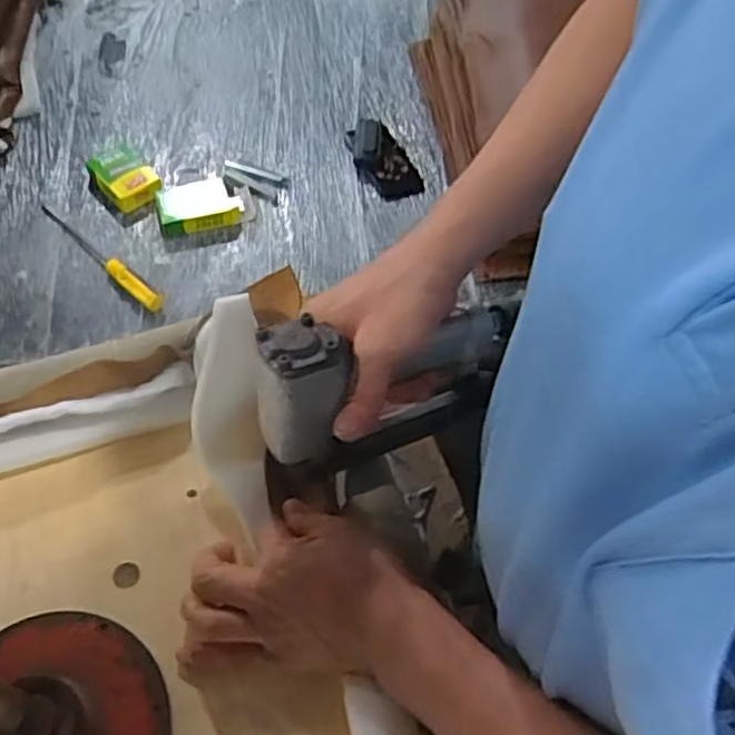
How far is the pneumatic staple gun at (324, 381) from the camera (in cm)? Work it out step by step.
Edge pixels: (258, 399), (494, 378)
True size parallel to the image plane: about 16.2 cm
Apparent size = sqrt((494 - 258)^2 + (399 - 378)^2) = 237 px
Focal length: about 750 px
Depth = focal length * true size / apparent size = 750 * 16.2 / 237 = 51.3 cm
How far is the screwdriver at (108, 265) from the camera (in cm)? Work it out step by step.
Edge pixels: (42, 205), (161, 310)
True size parallel to the image plane: about 24.4 cm
Apparent size = sqrt((161 - 42)^2 + (310 - 205)^2) = 159 px
Depth = focal length * true size / apparent size = 750 * 24.4 / 159 = 115.1 cm
